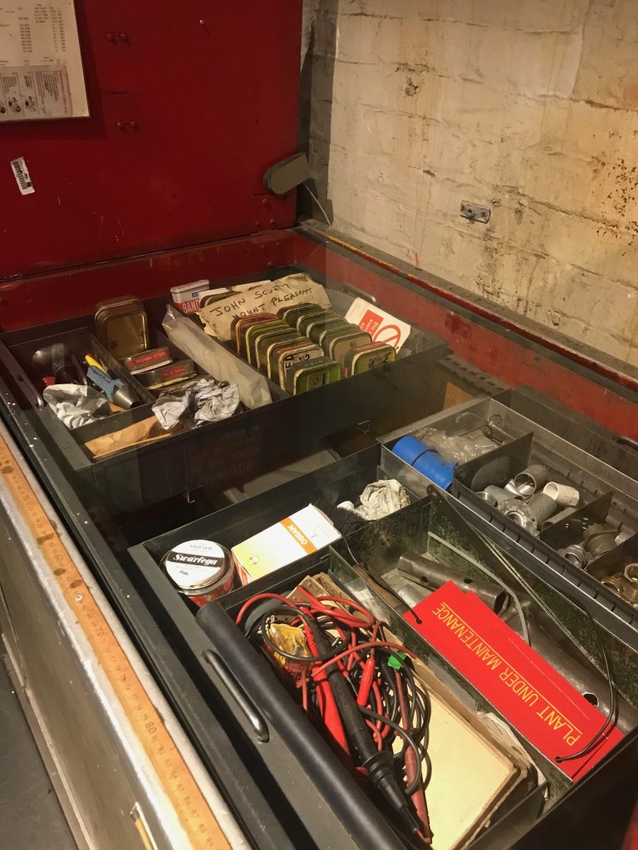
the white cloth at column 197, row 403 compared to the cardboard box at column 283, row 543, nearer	the cardboard box
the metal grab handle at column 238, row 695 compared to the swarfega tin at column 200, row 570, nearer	the metal grab handle
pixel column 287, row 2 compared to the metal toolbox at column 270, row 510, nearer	the metal toolbox at column 270, row 510
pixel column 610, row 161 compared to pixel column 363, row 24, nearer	pixel column 610, row 161
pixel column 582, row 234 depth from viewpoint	1.42 meters
